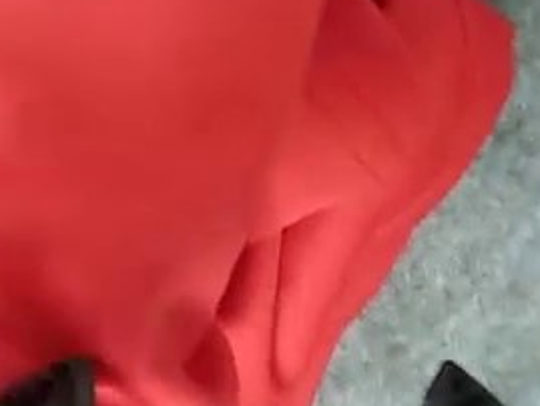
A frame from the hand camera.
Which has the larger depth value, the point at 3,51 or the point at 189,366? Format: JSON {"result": "point at 189,366"}
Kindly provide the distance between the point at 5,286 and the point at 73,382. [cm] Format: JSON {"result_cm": 1.8}
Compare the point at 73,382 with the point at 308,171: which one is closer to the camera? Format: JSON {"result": "point at 73,382"}
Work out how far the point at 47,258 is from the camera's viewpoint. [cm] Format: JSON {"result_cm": 13.0}
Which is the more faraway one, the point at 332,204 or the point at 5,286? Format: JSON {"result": "point at 332,204"}
